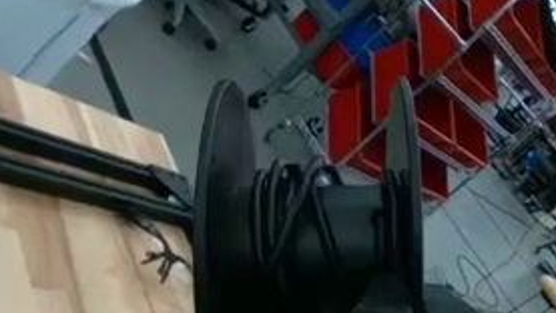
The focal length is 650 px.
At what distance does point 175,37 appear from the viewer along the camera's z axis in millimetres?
3650

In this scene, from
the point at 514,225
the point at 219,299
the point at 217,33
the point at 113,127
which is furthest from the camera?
the point at 514,225

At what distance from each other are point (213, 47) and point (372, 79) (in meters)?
1.054

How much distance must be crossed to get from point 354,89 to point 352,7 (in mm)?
491

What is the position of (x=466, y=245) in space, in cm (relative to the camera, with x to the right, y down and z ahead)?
(135.2, 63.8, 449.2)

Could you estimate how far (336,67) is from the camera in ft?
11.849

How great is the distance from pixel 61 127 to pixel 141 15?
2852 mm

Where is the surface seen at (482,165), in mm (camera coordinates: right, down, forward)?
(1199, 52, 3685)

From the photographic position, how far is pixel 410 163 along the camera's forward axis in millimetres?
109

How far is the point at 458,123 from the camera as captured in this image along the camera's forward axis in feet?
11.677

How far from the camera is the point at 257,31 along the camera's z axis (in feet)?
15.033

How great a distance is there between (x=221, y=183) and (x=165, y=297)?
59.2 cm

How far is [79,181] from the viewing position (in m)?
0.704

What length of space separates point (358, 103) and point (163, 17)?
1.190 m

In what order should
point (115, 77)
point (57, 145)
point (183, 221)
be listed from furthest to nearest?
point (115, 77) > point (183, 221) > point (57, 145)

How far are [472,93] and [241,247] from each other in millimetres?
3377

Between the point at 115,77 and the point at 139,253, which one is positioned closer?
the point at 139,253

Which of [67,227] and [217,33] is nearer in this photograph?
[67,227]

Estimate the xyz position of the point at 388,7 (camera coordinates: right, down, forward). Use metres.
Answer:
(0.608, -0.810, 3.534)

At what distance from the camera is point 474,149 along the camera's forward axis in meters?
3.623

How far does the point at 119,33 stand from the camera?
10.351ft

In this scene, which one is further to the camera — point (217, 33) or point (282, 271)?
point (217, 33)

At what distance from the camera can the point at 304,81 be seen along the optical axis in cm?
395.9
